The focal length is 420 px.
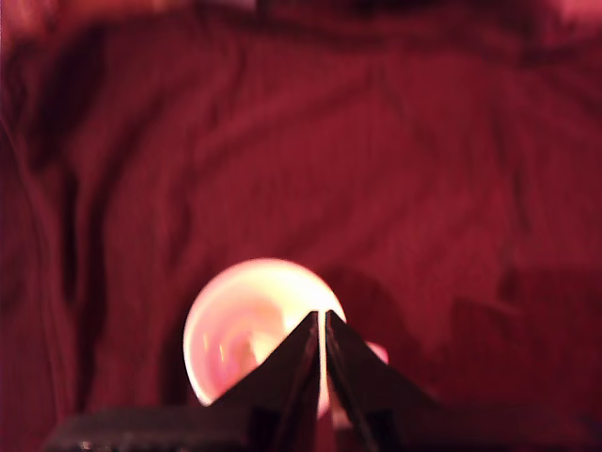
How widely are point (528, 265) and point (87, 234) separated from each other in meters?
0.330

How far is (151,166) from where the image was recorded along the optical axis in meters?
0.330

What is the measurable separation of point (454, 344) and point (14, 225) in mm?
318

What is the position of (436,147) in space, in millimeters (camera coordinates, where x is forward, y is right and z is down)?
(372, 116, -72)

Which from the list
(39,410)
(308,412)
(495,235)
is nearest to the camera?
(308,412)

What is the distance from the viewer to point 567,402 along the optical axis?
11.58 inches

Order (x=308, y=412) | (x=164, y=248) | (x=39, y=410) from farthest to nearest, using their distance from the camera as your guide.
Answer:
1. (x=164, y=248)
2. (x=39, y=410)
3. (x=308, y=412)

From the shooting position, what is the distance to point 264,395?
8.0cm

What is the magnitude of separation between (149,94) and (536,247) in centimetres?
34.0

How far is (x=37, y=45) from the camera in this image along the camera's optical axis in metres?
0.329

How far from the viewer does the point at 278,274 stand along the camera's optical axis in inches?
9.34

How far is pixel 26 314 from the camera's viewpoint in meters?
0.272

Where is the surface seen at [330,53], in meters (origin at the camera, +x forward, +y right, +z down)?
(0.400, 0.025, -0.166)

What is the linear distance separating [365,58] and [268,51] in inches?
3.56

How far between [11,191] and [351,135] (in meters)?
0.262

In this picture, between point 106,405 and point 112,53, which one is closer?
point 106,405

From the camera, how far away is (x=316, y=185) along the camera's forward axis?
343 millimetres

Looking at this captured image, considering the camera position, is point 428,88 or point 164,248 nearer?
point 164,248

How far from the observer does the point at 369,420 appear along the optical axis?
0.067 metres

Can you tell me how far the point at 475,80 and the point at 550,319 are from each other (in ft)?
0.752

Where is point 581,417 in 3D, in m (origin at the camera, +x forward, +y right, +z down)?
(0.053, 0.035, 0.023)

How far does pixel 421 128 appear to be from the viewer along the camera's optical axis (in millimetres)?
378

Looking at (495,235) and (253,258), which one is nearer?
(253,258)
